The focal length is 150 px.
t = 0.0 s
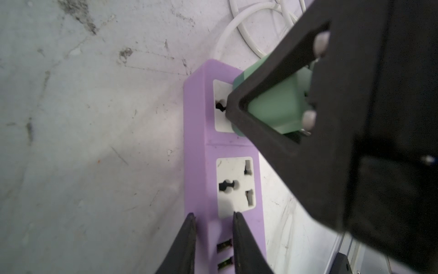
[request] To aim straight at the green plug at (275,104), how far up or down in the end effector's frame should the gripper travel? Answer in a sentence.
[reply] In tool coordinates, the vertical delta from the gripper's pointing axis to the green plug at (275,104) is 6.5 centimeters up.
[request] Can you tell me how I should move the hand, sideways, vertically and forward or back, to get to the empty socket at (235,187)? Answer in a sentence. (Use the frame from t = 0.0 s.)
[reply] I can touch the empty socket at (235,187) with my fingertips by moving 1.4 centimeters right, 1.1 centimeters up and 1.6 centimeters forward.
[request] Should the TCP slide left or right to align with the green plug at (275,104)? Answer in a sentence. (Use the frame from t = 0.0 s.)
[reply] Relative to the end effector, the green plug at (275,104) falls on the right.
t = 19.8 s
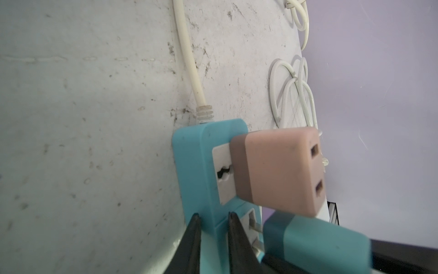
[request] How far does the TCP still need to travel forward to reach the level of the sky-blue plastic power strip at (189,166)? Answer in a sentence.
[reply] Projected onto the approach axis, the distance from the fingertips to the sky-blue plastic power strip at (189,166) comes to 1.6 centimeters.
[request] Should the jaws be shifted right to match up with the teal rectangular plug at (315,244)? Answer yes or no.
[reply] Yes
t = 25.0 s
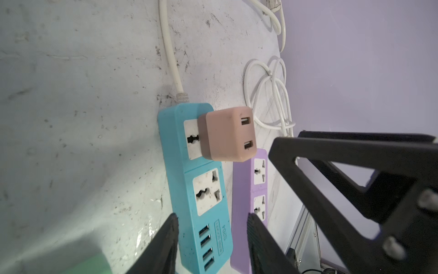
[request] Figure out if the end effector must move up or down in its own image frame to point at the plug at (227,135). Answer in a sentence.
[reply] Per the wrist feed, pointing the jaws at the plug at (227,135) needs a move up.
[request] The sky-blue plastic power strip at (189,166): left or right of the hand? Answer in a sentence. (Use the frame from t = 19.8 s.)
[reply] For alignment with the sky-blue plastic power strip at (189,166), the direction of travel is left.
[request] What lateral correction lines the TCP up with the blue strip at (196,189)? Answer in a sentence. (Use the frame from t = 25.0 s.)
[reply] The side offset from the fingertips to the blue strip at (196,189) works out to 1.6 centimeters left.
